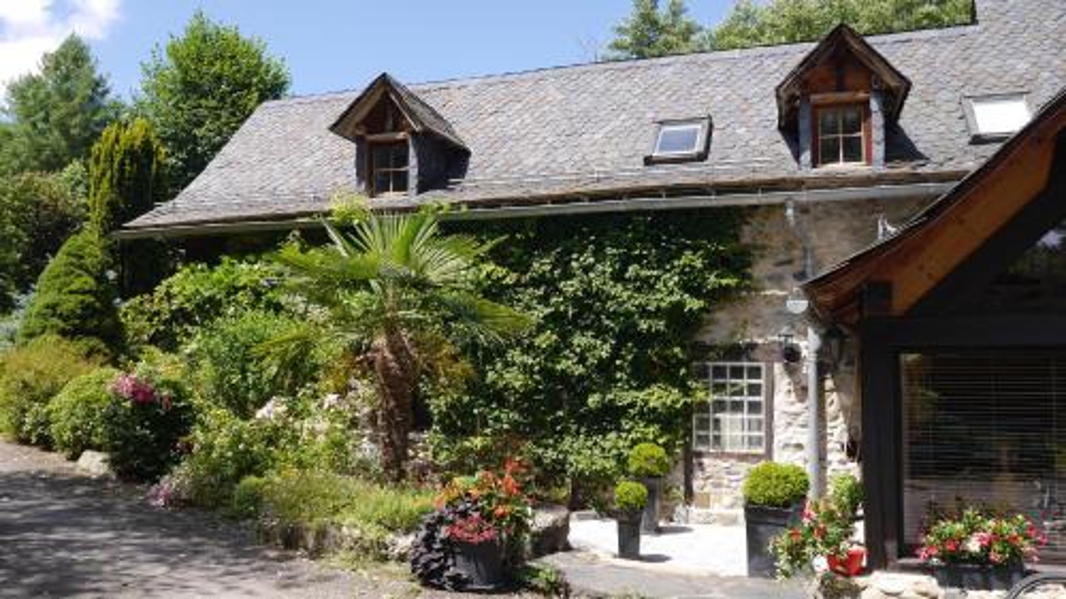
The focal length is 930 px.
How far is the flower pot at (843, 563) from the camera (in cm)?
670.3
